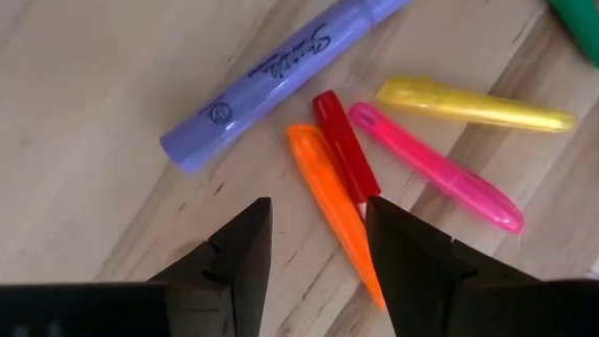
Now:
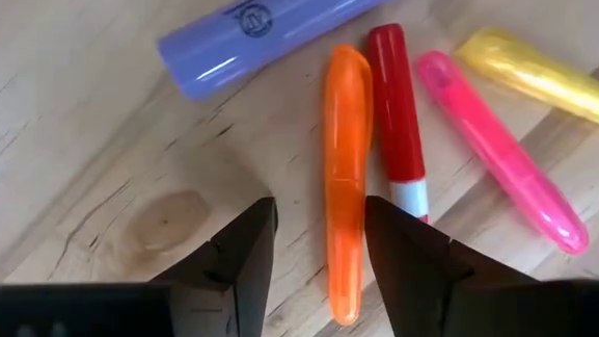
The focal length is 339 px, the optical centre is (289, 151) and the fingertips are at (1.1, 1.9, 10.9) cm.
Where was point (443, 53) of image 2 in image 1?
[365, 102]
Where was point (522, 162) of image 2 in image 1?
[449, 169]
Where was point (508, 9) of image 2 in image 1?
[408, 60]
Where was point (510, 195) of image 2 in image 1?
[450, 195]
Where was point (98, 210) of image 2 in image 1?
[142, 260]
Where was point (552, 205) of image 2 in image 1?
[482, 197]
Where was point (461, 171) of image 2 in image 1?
[407, 184]
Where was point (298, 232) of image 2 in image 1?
[291, 251]
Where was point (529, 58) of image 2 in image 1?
[431, 92]
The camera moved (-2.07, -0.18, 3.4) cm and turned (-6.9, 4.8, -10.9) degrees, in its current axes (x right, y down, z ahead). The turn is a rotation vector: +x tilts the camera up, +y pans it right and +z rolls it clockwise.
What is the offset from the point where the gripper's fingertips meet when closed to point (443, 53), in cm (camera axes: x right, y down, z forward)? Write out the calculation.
Same point in image 1: (365, 102)
Lens distortion: small
Corrected for the turn = (365, 102) rotated by (6.9, -4.8, 10.9) degrees = (349, 74)
Disparity in x = 349 - 443 = -94 px
Pixels from centre = 349 - 289 = 60 px
Depth = (focal length · move right - pixels from centre · move ahead) / disparity = (339 · (-2.07) - 60 · 3.4) / (-94) = (-701.73 - 204) / (-94) = -905.73 / (-94) = 9.6 cm
Right of the camera = (x - centre x) · depth / focal length = (443 - 289) · 9.6 / 339 = 4.4 cm
Down from the camera = (y - centre y) · depth / focal length = (53 - 151) · 9.6 / 339 = -2.8 cm
From the fingertips = (right, down, depth) - fingertips = (4.4, -2.8, 9.6) - (1.1, 1.9, 10.9) = (3.3, -4.7, -1.3) cm
Between the fingers? no
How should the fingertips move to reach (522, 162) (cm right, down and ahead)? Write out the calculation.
Same point in image 1: (449, 169)
Lens distortion: small
Corrected for the turn = (449, 169) rotated by (6.9, -4.8, 10.9) degrees = (413, 155)
Disparity in x = 413 - 522 = -109 px
Pixels from centre = 413 - 289 = 124 px
Depth = (focal length · move right - pixels from centre · move ahead) / disparity = (339 · (-2.07) - 124 · 3.4) / (-109) = (-701.73 - 421.6) / (-109) = -1123.33 / (-109) = 10.3 cm
Right of the camera = (x - centre x) · depth / focal length = (522 - 289) · 10.3 / 339 = 7.1 cm
Down from the camera = (y - centre y) · depth / focal length = (162 - 151) · 10.3 / 339 = 0.3 cm
From the fingertips = (right, down, depth) - fingertips = (7.1, 0.3, 10.3) - (1.1, 1.9, 10.9) = (6.0, -1.6, -0.6) cm
Between the fingers? no
